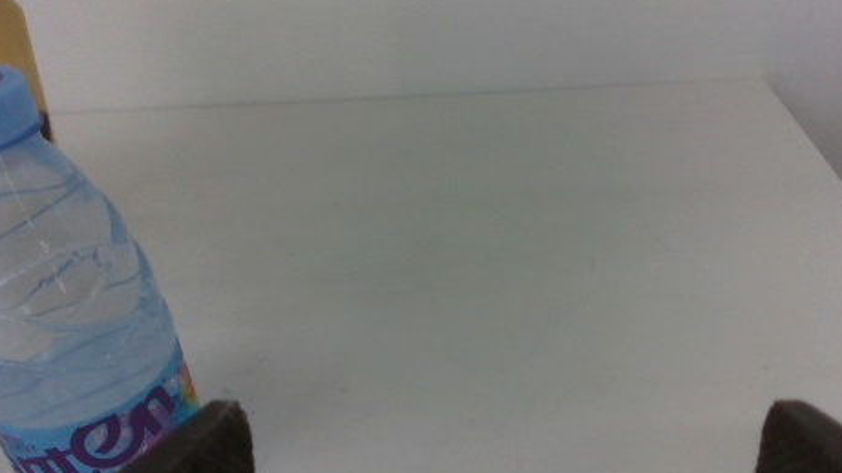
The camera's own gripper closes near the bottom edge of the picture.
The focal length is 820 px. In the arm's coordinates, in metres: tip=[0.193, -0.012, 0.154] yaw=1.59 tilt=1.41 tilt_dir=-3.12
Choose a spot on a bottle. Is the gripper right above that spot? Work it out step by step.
Bottle: pixel (64, 342)
Spot straight below the gripper: below the picture
Gap right in the picture ≈ -0.129 m
Gap up in the picture ≈ 0.114 m
Picture right, in the arm's axes = (cos(yaw), sin(yaw)) = (cos(1.59), sin(1.59)) = (-0.019, 1.000)
Picture up, in the arm's axes = (-sin(yaw), cos(yaw)) = (-1.000, -0.019)
Move = gap right × picture right + gap up × picture up = -0.129 × (-0.019, 1.000) + 0.114 × (-1.000, -0.019) = (-0.112, -0.131) m
Goal = tip + move = (0.193, -0.012) + (-0.112, -0.131) = (0.081, -0.143) m
Length of the move = √((-0.112)² + (-0.131)²) = 0.172 m
Lined up (within 0.02 m)? 0.172 ≥ 0.02, so no
